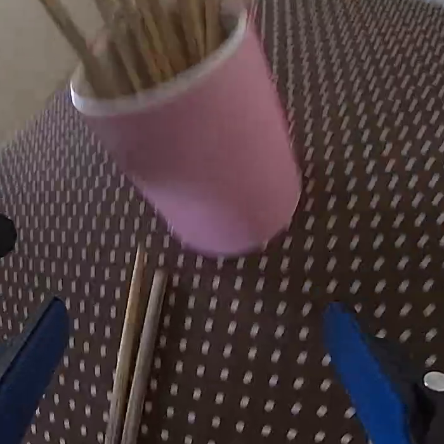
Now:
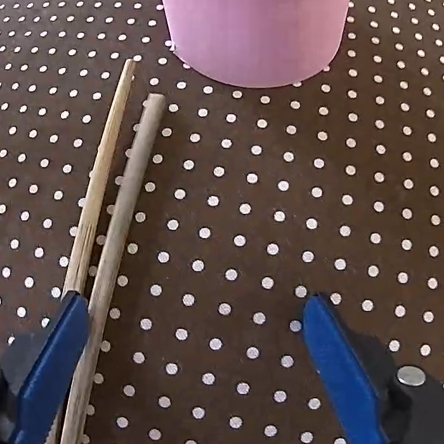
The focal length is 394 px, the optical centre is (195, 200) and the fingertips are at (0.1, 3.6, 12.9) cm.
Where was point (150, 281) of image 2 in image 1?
[165, 406]
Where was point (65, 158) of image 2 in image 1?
[105, 323]
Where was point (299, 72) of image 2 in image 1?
[265, 233]
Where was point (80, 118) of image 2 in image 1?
[112, 295]
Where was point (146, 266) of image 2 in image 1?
[163, 396]
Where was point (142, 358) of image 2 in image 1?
out of view
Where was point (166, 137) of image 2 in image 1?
[171, 304]
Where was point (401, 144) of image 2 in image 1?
[350, 278]
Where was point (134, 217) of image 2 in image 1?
[153, 362]
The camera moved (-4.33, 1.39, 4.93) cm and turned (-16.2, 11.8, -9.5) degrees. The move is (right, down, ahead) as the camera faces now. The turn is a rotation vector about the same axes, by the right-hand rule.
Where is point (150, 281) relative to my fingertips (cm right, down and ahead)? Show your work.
Match in image 1: (165, 406)
Lens distortion: too large to triangulate
Estimated depth ≈ 11.7 cm
Right of the camera = (x - centre x) · depth / focal length = (150 - 195) · 11.7 / 394 = -1.3 cm
Down from the camera = (y - centre y) · depth / focal length = (281 - 200) · 11.7 / 394 = 2.4 cm
From the fingertips = (right, down, depth) - fingertips = (-1.3, 2.4, 11.7) - (0.1, 3.6, 12.9) = (-1.4, -1.2, -1.2) cm
Between the fingers? maybe
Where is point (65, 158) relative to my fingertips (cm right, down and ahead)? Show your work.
Match in image 1: (105, 323)
Lens distortion: small
Without the rotation = (105, 323) rotated by (16.2, -11.8, 9.5) degrees = (9, 189)
Disparity in x = 9 - 65 = -56 px
Pixels from centre = 9 - 195 = -186 px
Depth = (focal length · move right - pixels from centre · move ahead) / disparity = (394 · (-4.33) - (-186) · 4.93) / (-56) = (-1706.02 - (-916.98)) / (-56) = -789.04 / (-56) = 14.1 cm
Right of the camera ≈ -4.9 cm
Down from the camera ≈ -1.6 cm
From the fingertips = (right, down, depth) - fingertips = (-4.9, -1.6, 14.1) - (0.1, 3.6, 12.9) = (-5.0, -5.2, 1.2) cm
Between the fingers? no
